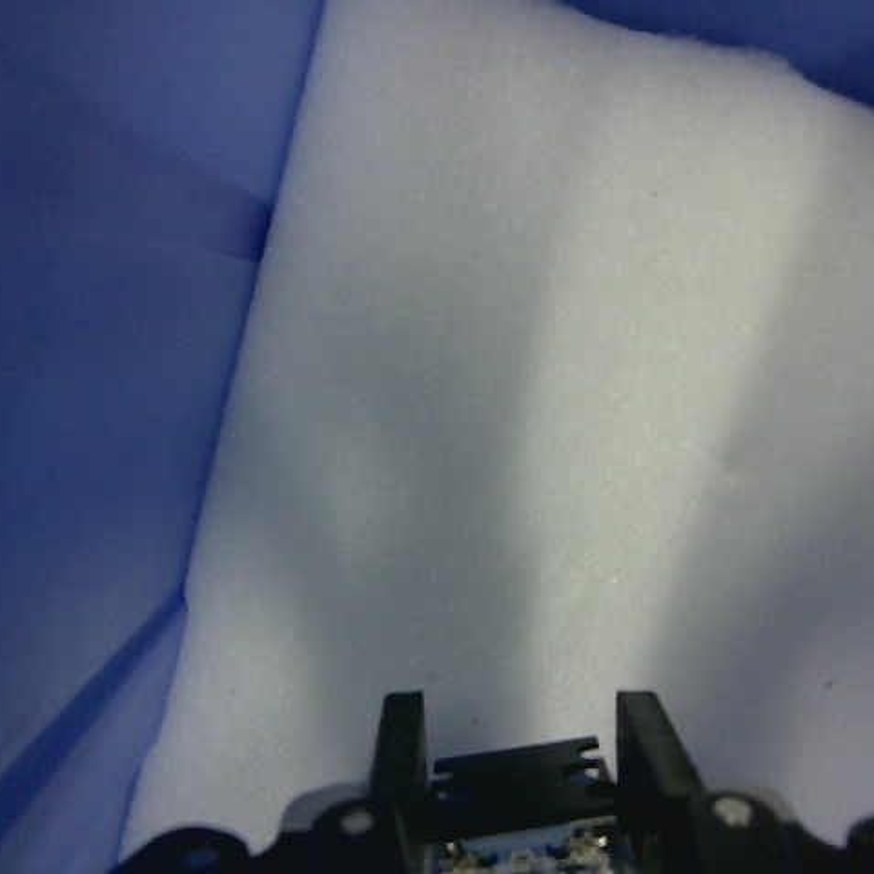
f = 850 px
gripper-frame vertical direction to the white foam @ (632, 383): up
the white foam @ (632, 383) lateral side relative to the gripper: right
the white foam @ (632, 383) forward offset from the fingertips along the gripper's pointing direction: 2.1 centimeters
